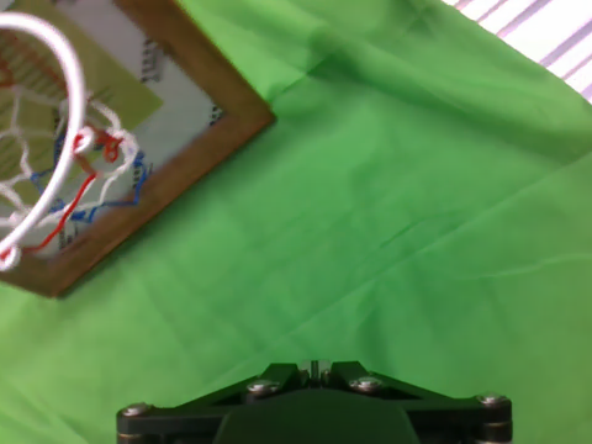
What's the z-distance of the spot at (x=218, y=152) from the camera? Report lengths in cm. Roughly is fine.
47 cm
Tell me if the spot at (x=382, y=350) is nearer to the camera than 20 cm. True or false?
false
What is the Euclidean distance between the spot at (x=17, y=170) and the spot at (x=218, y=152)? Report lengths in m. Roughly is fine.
0.15 m
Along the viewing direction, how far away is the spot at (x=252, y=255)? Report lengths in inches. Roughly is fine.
19 in
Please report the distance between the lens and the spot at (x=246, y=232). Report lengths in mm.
477 mm
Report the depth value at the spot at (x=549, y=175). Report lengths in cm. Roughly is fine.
42 cm
